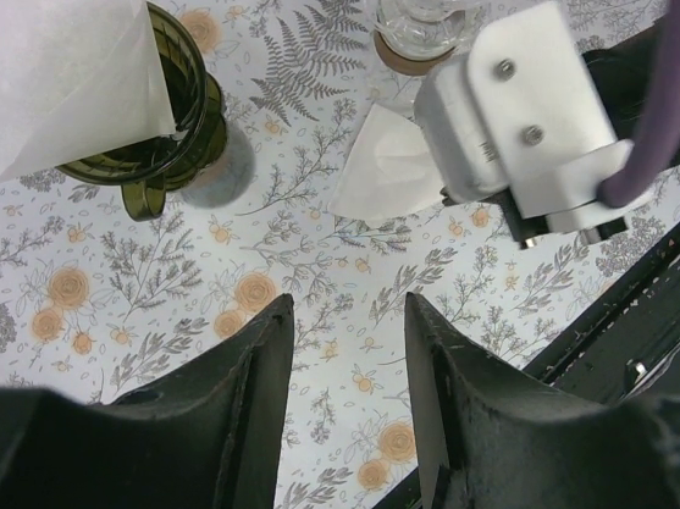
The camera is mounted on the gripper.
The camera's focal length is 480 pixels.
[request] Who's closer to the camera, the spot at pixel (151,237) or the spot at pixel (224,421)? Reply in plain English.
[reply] The spot at pixel (224,421).
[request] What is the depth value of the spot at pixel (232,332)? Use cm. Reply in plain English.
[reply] About 47.0 cm.
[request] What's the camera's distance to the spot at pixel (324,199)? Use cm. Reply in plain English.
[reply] It's about 47.1 cm away.
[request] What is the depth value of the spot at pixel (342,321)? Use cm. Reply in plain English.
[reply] About 47.0 cm.
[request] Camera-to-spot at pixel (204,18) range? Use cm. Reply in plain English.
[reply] The camera is 47.2 cm from the spot at pixel (204,18).
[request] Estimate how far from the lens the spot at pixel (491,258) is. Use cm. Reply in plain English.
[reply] The spot at pixel (491,258) sits about 47.0 cm away.
